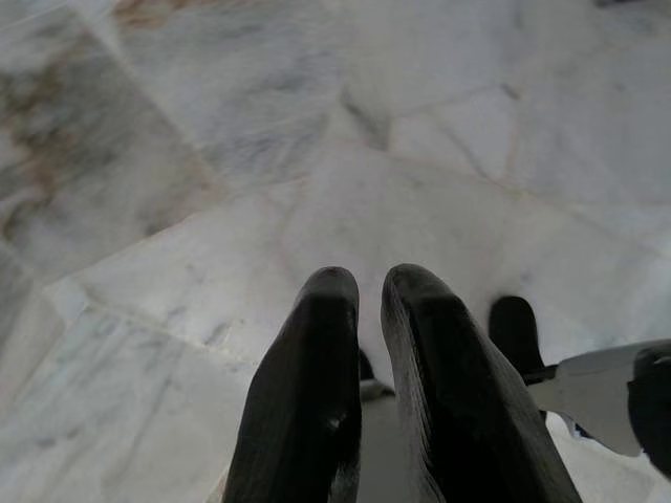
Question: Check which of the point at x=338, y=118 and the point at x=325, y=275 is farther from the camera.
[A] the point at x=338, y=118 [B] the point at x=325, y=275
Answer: [A]

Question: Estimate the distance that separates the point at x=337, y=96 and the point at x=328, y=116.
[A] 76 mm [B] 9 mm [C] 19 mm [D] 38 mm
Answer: [D]

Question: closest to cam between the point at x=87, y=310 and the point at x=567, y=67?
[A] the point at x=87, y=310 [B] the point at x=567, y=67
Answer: [A]

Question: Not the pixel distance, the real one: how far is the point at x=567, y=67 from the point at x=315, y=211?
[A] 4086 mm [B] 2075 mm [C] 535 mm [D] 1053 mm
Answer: [C]

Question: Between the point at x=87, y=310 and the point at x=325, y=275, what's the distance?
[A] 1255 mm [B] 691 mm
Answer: [B]

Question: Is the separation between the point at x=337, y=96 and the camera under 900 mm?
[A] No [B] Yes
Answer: [B]

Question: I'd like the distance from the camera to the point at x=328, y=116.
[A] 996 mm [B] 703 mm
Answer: [B]

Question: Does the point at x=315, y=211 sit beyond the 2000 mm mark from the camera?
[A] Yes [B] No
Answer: [B]

